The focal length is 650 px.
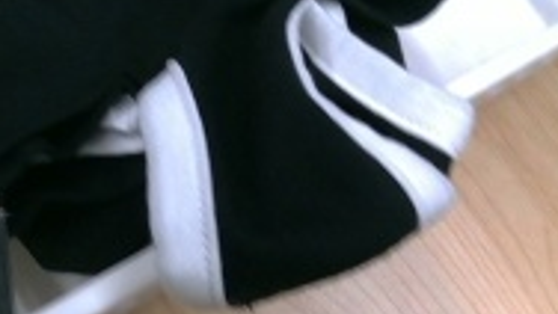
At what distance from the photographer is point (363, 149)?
12.9cm

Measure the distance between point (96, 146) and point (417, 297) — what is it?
119 millimetres

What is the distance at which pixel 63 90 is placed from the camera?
6.27 inches

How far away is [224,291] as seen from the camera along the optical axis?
0.117 meters

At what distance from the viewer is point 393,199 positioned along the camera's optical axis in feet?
0.407

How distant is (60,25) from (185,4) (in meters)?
0.034

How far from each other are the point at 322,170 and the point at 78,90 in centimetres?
6.9

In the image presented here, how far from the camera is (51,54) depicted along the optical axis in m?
0.165

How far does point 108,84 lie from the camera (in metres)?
0.162

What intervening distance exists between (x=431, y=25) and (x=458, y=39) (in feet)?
0.040

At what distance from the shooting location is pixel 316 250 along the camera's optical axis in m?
0.120

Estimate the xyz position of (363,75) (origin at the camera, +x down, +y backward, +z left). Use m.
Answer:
(-0.018, -0.142, -0.018)

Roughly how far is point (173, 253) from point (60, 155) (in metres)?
0.060

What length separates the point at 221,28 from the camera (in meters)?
0.149

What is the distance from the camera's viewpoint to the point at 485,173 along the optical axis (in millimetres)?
245

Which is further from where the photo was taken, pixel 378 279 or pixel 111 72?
pixel 378 279

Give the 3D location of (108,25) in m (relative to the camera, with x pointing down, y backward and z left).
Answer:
(-0.035, -0.171, 0.046)

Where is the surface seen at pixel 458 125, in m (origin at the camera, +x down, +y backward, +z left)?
(-0.006, -0.139, -0.038)

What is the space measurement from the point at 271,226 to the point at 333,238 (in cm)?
1.2
